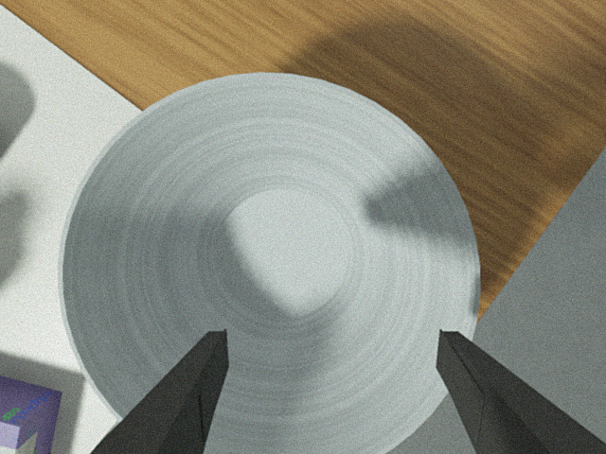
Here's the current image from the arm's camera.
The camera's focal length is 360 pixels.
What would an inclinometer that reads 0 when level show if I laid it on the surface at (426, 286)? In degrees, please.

62 degrees.

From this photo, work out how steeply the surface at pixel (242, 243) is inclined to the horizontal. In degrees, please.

0 degrees.

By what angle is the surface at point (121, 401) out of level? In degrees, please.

66 degrees.

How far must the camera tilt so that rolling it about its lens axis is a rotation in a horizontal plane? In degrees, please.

7 degrees.

